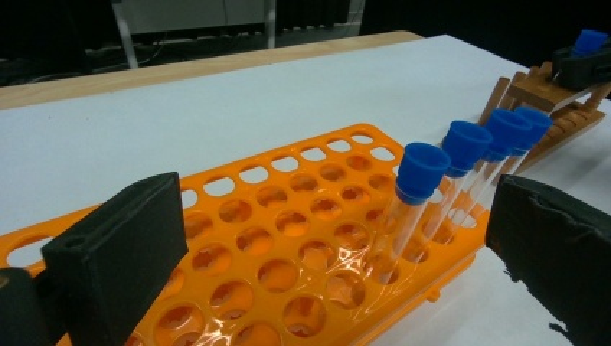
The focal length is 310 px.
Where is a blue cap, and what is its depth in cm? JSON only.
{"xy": [425, 162], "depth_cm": 11.1}
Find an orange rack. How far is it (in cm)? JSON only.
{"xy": [268, 287], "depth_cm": 14.4}
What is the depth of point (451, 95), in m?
0.418
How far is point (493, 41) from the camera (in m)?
0.997
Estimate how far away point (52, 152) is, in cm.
26.1
